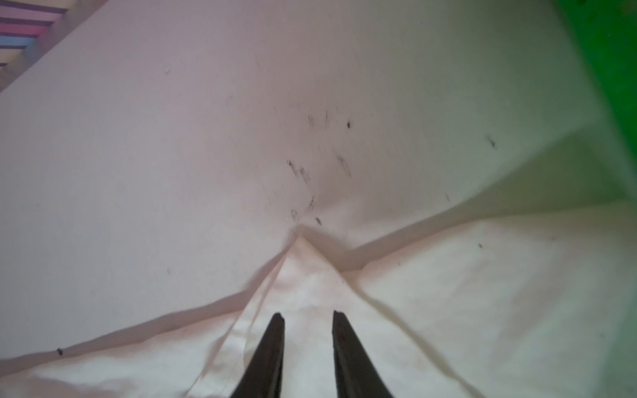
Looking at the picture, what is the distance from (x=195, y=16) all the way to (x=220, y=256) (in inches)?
5.64

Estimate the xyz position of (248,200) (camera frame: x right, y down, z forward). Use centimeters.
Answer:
(-3.7, 0.2, 14.1)

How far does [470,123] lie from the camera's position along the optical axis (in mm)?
111

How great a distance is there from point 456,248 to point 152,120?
20.0 cm

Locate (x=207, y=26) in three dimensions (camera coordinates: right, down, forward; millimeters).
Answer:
(-61, -99, 138)

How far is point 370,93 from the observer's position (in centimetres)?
12.0

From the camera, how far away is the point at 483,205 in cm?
11.2

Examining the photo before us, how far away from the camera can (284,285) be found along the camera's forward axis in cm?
14.0

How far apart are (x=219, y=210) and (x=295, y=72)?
92mm

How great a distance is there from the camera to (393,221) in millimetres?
123

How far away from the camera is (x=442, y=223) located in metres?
0.117

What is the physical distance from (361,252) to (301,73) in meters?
0.102

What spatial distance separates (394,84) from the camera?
0.117m

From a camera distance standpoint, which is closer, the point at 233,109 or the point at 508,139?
the point at 508,139

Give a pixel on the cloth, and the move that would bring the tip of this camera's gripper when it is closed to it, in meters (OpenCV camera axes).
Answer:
(448, 310), offset (0.077, 0.006, 0.025)

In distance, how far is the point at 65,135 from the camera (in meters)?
0.169

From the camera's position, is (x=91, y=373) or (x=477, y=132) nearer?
(x=477, y=132)
